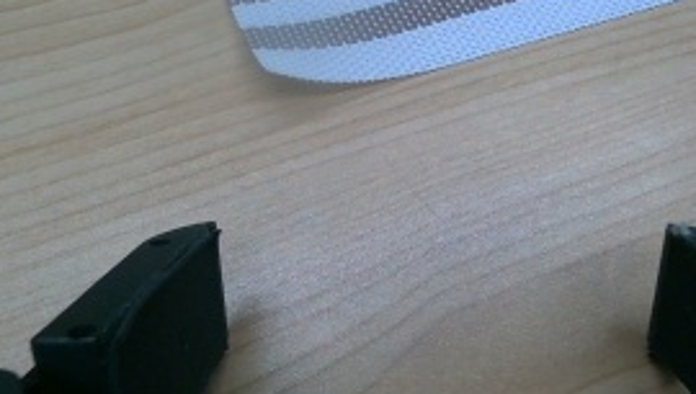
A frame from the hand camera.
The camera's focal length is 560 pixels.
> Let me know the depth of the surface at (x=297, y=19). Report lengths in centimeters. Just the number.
14.5
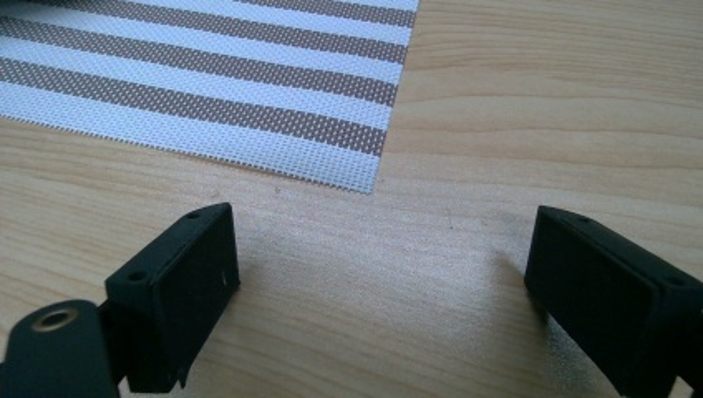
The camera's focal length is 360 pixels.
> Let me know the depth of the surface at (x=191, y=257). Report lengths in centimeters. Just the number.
6.6
